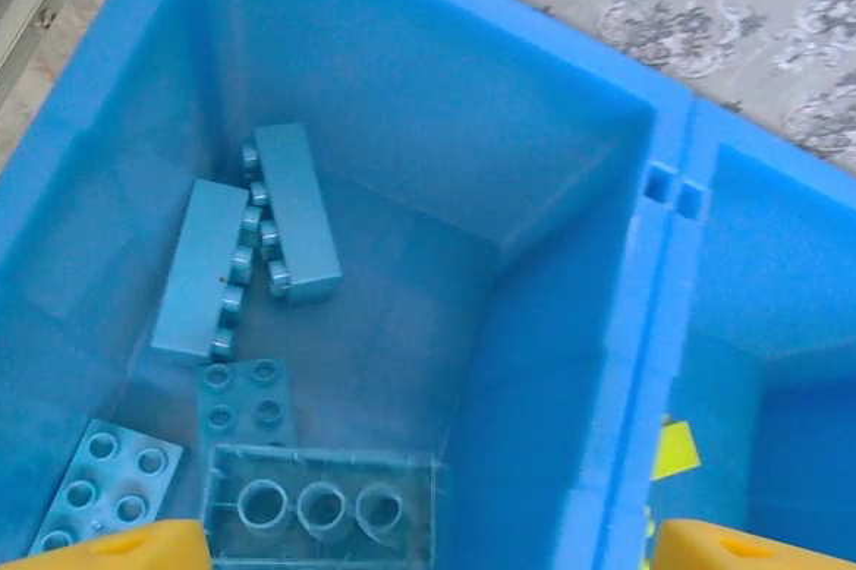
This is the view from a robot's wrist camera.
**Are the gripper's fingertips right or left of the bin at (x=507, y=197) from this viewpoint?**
left

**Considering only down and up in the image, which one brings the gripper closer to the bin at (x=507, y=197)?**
up

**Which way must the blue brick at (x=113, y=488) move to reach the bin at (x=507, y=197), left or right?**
right

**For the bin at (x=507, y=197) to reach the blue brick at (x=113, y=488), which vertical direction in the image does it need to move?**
down

